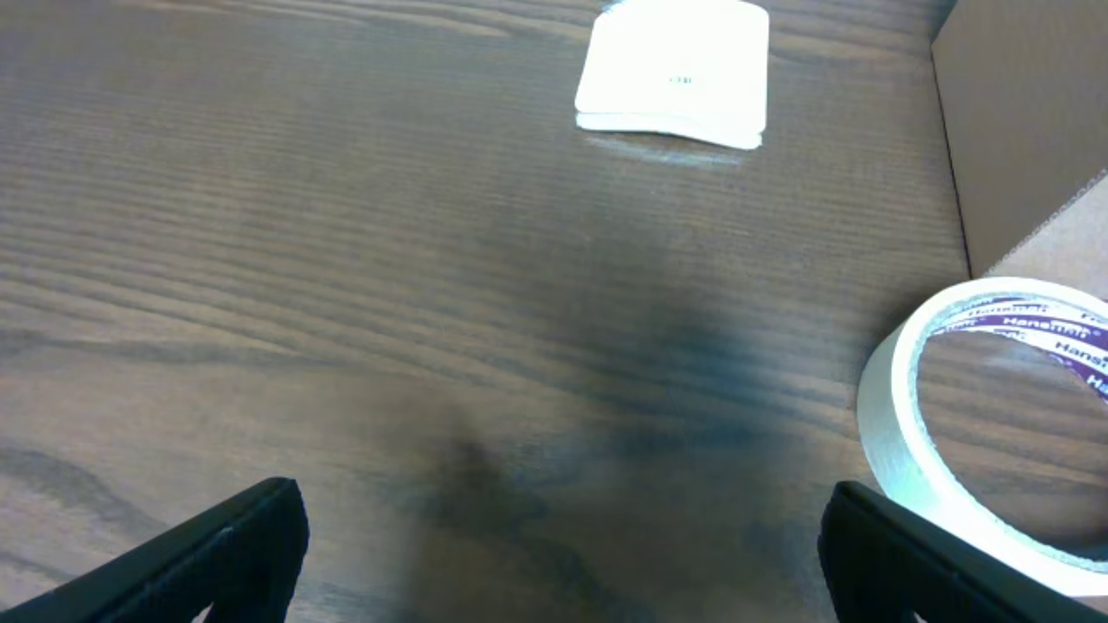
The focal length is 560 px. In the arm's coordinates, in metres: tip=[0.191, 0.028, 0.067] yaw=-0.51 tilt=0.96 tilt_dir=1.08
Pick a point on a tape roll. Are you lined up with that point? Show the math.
Tape roll: at (1036, 312)
Spot straight below the gripper: (562, 557)
Offset right in the picture: about 0.152 m
Offset up in the picture: about 0.070 m
Picture right, in the arm's axes = (cos(yaw), sin(yaw)) = (cos(-0.51), sin(-0.51)) = (0.873, -0.488)
Picture up, in the arm's axes = (-sin(yaw), cos(yaw)) = (0.488, 0.873)
Move = offset right * picture right + offset up * picture up = 0.152 * (0.873, -0.488) + 0.070 * (0.488, 0.873) = (0.167, -0.013) m
New position = tip + move = (0.191, 0.028) + (0.167, -0.013) = (0.358, 0.015) m
Length of the move = sqrt(0.167^2 + (-0.013)^2) = 0.168 m
Lined up (within 0.02 m)? 0.168 >= 0.02, so no
